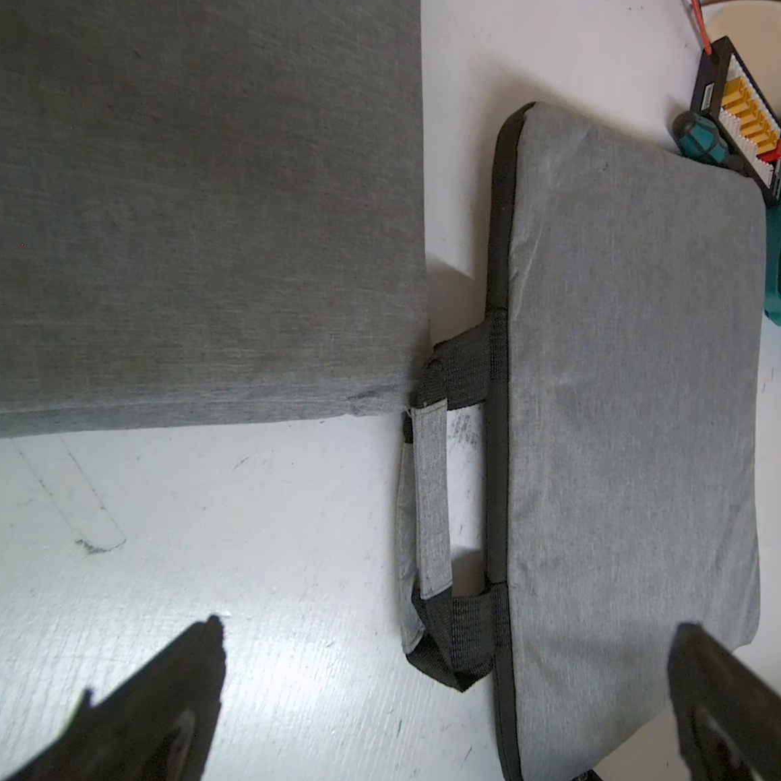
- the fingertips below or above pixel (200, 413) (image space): below
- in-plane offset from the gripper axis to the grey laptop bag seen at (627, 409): 4.7 inches to the right and 2.2 inches down
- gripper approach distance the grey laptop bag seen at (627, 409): 7.8 inches
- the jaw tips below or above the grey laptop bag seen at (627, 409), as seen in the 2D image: below
